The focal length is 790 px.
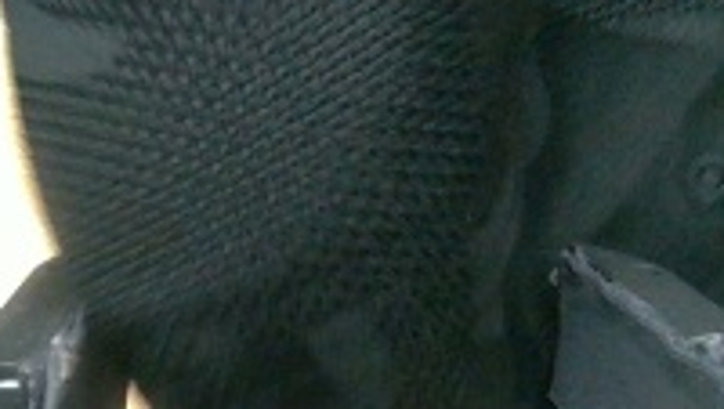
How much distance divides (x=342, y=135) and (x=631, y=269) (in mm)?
37

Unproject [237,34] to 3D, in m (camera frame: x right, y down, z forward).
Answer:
(-0.015, -0.020, 0.094)

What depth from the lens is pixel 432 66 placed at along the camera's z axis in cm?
9.8

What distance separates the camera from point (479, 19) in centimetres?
9.9

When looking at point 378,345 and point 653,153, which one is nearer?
point 378,345

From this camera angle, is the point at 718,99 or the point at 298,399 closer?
the point at 298,399

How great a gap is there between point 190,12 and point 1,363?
0.153ft

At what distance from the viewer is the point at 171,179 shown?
0.097 metres

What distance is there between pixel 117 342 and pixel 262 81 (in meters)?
0.036

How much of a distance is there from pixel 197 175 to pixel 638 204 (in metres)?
0.070

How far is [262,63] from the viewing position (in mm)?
95

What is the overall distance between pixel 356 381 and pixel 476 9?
0.165 feet

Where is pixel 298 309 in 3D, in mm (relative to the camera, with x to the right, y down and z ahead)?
(-8, 14, 103)

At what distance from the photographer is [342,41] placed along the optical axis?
0.095 metres

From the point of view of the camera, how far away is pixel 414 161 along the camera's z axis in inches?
3.93

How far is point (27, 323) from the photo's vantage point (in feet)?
0.249

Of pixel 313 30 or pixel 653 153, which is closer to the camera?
pixel 313 30

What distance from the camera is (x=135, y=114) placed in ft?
0.312

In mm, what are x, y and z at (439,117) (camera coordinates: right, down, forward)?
(9, -10, 99)

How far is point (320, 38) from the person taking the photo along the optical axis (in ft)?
0.311
